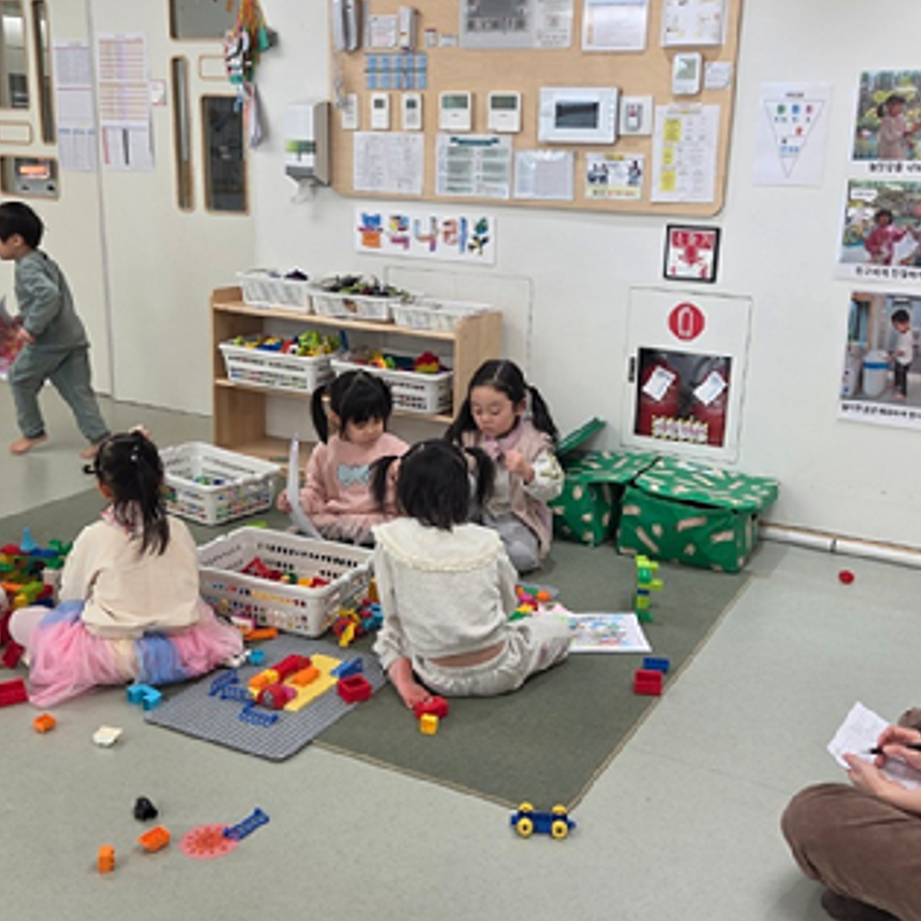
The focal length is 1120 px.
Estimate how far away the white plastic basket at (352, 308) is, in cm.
464.5
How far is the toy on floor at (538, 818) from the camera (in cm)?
242.4
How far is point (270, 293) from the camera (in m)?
4.828
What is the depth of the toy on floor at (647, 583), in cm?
354.5
